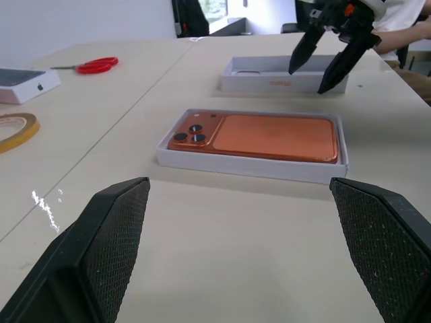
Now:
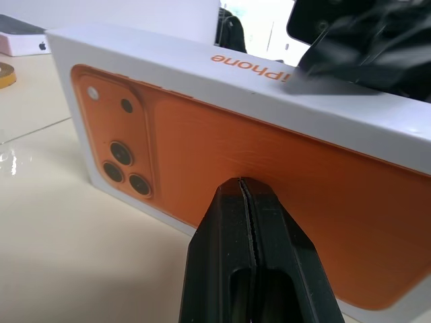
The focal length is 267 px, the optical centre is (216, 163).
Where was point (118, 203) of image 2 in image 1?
[166, 190]
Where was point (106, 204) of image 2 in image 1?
[158, 193]
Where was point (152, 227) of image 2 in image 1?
[194, 197]
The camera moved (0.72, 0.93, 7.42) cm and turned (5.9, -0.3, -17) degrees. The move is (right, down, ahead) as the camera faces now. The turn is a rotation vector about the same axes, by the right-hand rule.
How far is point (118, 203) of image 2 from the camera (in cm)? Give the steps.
Same point in image 1: (166, 190)
Lens distortion: small
Without the rotation = (166, 190) rotated by (-5.9, 0.3, 17) degrees = (157, 202)
Parallax in x = 157 − 118 = 39 px
Pixels from centre = 157 − 216 = -59 px
Depth = (focal length × move right − pixels from centre × move ahead) ÷ parallax = (267 × 0.72 − (-59) × 7.42) ÷ 39 = (192.24 − (-437.78)) ÷ 39 = 630.02 ÷ 39 = 16.2 cm
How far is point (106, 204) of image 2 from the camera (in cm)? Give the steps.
Same point in image 1: (158, 193)
Lens distortion: small
Without the rotation = (158, 193) rotated by (-5.9, 0.3, 17) degrees = (148, 202)
Parallax in x = 148 − 106 = 42 px
Pixels from centre = 148 − 216 = -68 px
Depth = (focal length × move right − pixels from centre × move ahead) ÷ parallax = (267 × 0.72 − (-68) × 7.42) ÷ 42 = (192.24 − (-504.56)) ÷ 42 = 696.8 ÷ 42 = 16.6 cm
